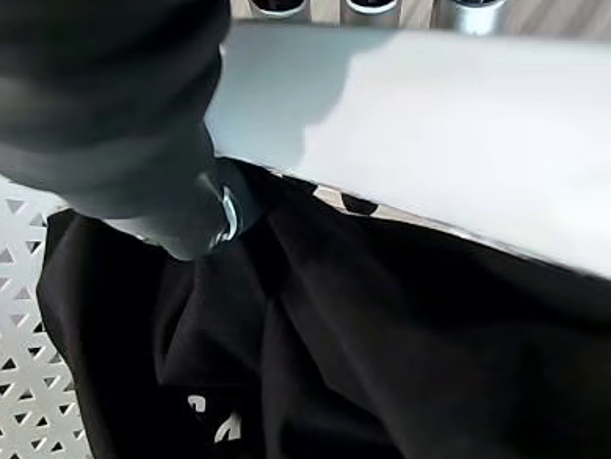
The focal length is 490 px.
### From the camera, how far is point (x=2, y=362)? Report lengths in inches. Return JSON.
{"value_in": 7.3}

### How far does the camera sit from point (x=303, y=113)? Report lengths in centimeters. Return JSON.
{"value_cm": 9.8}

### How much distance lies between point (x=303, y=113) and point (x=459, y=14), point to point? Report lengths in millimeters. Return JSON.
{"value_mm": 49}

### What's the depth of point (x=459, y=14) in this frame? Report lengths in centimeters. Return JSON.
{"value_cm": 11.6}

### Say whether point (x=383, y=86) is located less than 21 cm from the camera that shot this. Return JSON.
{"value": true}

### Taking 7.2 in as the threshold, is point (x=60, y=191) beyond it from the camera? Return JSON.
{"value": false}

